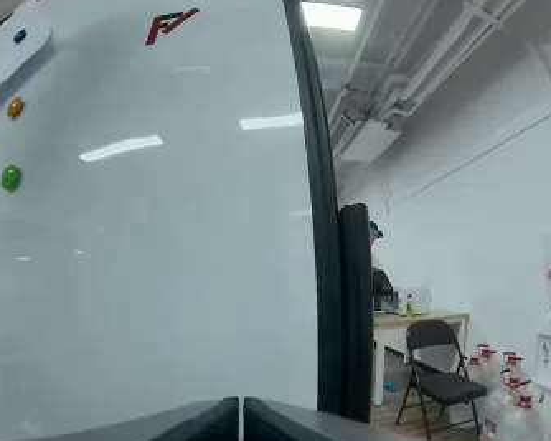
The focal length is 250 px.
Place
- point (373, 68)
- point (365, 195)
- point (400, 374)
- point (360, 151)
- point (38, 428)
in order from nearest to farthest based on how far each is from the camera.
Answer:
point (38, 428), point (400, 374), point (373, 68), point (360, 151), point (365, 195)

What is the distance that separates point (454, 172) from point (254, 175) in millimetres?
2988

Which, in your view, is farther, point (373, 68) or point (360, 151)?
point (360, 151)

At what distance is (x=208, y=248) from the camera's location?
192 mm

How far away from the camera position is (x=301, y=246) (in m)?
0.19

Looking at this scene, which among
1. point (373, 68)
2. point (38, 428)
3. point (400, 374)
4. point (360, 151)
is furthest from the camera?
point (360, 151)

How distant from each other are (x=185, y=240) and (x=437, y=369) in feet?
10.08

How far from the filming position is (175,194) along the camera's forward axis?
0.669 feet

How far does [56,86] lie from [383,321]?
95.81 inches

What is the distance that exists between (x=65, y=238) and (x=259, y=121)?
0.707 ft

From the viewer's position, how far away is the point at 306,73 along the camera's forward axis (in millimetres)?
235

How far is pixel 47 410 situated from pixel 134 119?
0.32m

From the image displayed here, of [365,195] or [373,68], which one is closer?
[373,68]

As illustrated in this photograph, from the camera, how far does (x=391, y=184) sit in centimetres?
366.1

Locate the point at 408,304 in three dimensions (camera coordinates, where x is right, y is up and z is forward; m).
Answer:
(1.262, -0.732, 2.139)

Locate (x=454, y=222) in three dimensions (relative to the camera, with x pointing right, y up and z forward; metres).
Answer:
(1.884, 0.055, 2.426)

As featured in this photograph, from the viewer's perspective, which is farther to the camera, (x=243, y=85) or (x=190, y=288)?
(x=243, y=85)

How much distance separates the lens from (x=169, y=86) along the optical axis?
9.22 inches

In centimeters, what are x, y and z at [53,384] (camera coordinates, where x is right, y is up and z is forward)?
(-22.3, -15.5, 15.6)

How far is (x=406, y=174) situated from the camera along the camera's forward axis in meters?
3.31

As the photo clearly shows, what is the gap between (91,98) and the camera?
9.27 inches

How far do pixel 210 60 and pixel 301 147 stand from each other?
139mm

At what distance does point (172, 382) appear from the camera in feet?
0.54
